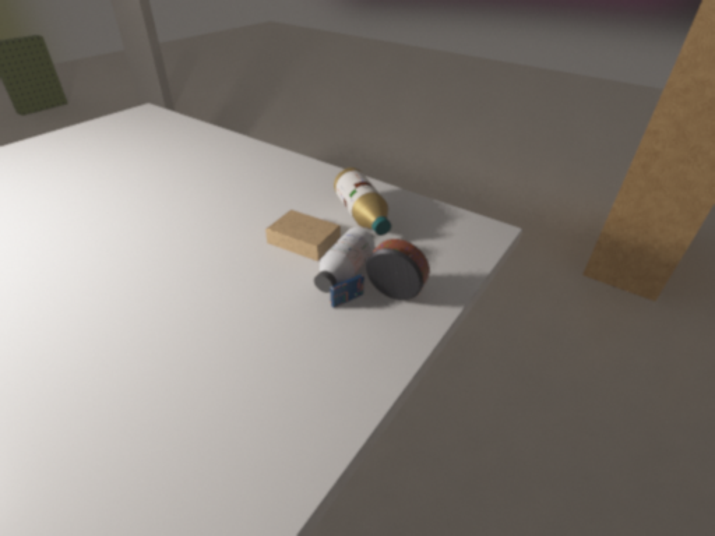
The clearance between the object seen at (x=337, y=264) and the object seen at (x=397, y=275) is 0.02 m.
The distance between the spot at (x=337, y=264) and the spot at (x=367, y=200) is 0.16 m.
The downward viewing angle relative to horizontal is 38 degrees.
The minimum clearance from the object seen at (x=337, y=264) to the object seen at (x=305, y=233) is 0.02 m.
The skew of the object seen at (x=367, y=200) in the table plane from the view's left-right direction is 69 degrees.
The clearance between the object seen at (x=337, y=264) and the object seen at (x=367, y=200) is 0.03 m.
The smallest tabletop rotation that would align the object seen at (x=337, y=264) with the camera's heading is 26 degrees.
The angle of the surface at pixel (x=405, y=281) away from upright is 0 degrees.
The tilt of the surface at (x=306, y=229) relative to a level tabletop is 0 degrees.
